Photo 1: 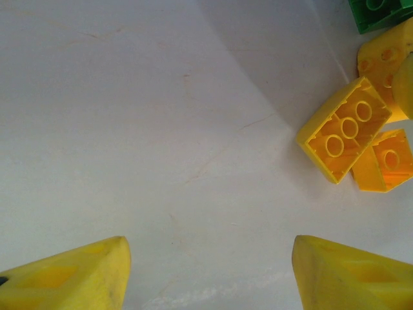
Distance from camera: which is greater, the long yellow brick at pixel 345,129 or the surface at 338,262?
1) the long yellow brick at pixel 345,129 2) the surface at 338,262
1)
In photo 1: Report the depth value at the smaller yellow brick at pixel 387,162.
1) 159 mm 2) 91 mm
1)
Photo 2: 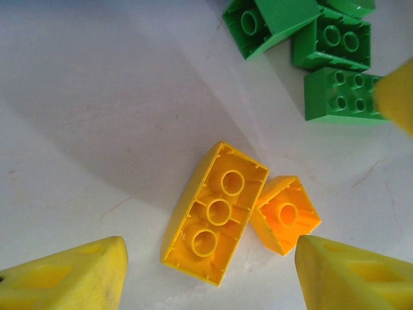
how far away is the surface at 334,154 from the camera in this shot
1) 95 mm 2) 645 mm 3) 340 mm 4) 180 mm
4)
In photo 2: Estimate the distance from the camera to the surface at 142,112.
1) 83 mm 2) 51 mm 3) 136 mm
3)
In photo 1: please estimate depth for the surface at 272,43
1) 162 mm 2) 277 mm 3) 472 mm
1)
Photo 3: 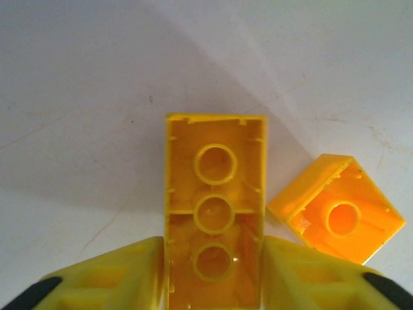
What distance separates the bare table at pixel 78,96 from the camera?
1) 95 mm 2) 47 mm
1)
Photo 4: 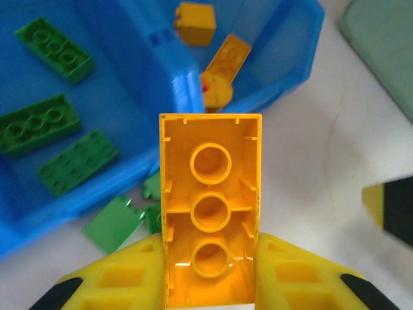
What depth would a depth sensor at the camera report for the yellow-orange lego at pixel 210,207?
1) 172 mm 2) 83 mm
2)
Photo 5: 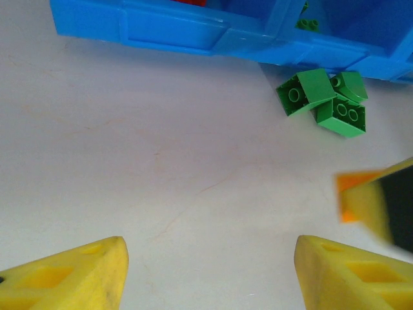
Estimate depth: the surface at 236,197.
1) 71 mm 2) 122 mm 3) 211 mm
3)
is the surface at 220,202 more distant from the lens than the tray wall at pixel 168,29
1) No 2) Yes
2)
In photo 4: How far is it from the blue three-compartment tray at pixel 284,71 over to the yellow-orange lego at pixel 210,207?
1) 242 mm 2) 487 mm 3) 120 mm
1)
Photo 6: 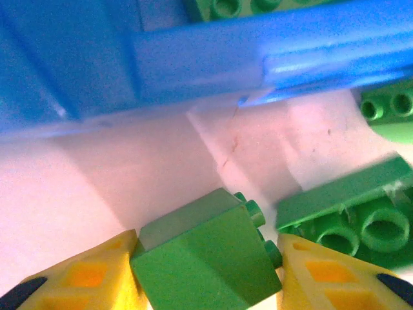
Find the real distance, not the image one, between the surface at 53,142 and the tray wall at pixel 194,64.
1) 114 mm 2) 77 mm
2)
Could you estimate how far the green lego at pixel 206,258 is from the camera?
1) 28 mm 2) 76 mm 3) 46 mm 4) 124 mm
2)
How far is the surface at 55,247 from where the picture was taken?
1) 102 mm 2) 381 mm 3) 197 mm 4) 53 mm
1)
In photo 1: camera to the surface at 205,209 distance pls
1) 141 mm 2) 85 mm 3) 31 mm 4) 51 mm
1)
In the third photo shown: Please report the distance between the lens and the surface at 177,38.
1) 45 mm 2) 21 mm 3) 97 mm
3)
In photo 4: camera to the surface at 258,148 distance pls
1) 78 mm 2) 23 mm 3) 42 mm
1)
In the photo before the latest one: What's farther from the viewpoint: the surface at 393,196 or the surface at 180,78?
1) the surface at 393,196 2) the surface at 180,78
2)
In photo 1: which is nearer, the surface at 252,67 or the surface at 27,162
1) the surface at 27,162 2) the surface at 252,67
1)
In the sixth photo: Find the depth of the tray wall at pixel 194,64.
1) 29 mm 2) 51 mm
2)
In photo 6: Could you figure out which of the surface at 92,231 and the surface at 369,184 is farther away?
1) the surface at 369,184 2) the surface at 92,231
2)
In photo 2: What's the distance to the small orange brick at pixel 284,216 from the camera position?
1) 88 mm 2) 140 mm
2)
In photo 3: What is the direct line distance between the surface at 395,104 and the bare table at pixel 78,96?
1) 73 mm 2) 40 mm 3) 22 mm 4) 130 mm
4)
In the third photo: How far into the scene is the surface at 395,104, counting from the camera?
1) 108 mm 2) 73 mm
1)
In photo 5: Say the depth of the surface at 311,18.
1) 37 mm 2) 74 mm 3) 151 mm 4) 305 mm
4)
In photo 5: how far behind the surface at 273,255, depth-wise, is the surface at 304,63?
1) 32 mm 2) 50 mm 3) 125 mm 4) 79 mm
1)
